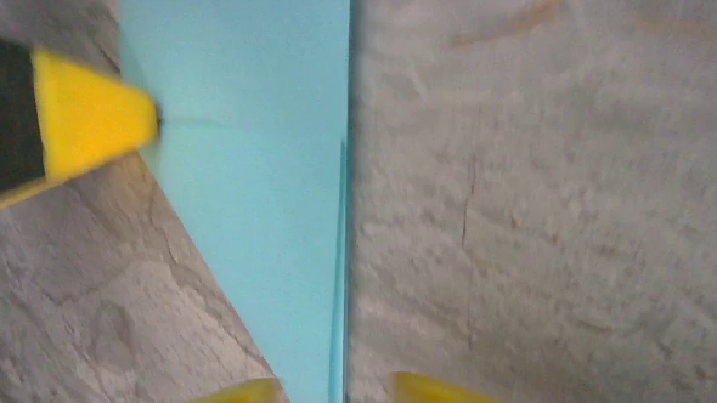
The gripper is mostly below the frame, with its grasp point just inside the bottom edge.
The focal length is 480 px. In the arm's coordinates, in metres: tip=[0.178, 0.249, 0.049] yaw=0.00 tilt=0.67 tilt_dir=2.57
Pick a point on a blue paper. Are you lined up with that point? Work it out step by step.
Blue paper: at (236, 12)
Going straight down, the gripper lands at: (411, 342)
Error right in the image ≈ -0.052 m
Error up in the image ≈ 0.091 m
Image right, in the arm's axes = (cos(yaw), sin(yaw)) = (cos(0.00), sin(0.00)) = (1.000, 0.000)
Image up, in the arm's axes = (-sin(yaw), cos(yaw)) = (0.000, 1.000)
Move = error right × image right + error up × image up = -0.052 × (1.000, 0.000) + 0.091 × (0.000, 1.000) = (-0.052, 0.091) m
Target = tip + move = (0.178, 0.249) + (-0.052, 0.091) = (0.126, 0.340) m
Length of the move = √((-0.052)² + 0.091²) = 0.105 m
Lined up (within 0.02 m)? 0.105 ≥ 0.02, so no
